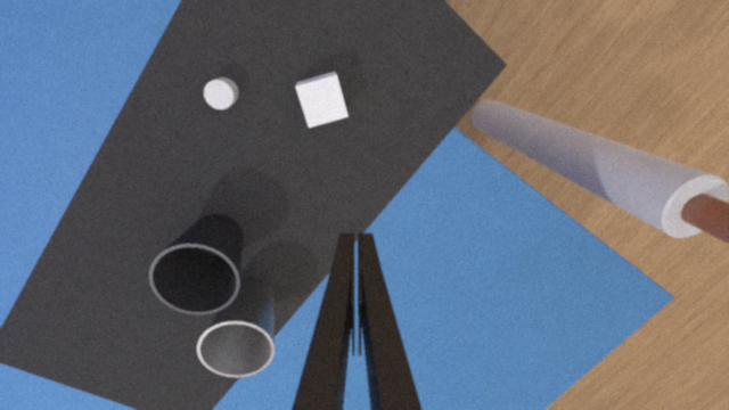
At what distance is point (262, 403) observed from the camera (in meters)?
0.550

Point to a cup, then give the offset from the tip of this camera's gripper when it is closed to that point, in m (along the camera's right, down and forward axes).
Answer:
(201,269), offset (-0.180, 0.051, 0.263)

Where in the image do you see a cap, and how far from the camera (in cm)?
(221, 92), 34.0 cm

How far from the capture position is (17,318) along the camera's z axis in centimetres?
44.0

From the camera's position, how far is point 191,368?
504mm

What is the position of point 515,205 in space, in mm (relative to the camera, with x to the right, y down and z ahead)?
(191, 1, 459)

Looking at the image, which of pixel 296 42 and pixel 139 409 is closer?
pixel 296 42

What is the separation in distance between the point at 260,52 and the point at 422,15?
6.39 inches

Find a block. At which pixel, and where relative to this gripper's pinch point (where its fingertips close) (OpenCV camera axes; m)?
(321, 99), offset (-0.037, -0.120, 0.195)

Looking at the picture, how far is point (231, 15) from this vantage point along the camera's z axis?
0.336 meters

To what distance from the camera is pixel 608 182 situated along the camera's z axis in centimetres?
55.4

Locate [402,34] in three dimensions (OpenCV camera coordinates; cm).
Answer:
(3.8, -16.9, 36.0)

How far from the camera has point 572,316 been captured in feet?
1.809

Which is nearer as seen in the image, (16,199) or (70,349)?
(16,199)

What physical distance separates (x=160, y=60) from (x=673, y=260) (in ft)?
5.708

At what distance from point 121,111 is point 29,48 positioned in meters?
0.086

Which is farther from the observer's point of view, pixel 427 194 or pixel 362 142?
pixel 427 194

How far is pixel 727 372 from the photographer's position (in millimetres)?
1703

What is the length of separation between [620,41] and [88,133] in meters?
1.241

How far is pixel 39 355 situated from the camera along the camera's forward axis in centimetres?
46.6
